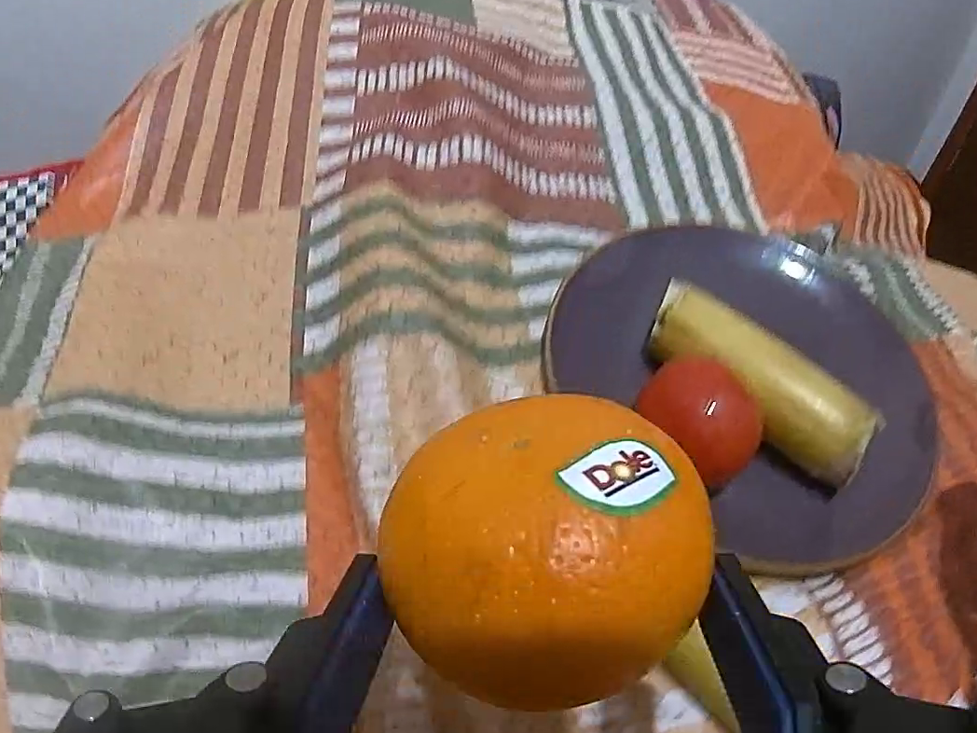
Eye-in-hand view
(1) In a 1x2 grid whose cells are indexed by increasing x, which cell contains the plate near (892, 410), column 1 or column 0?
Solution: column 1
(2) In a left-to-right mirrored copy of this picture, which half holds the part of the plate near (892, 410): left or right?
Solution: left
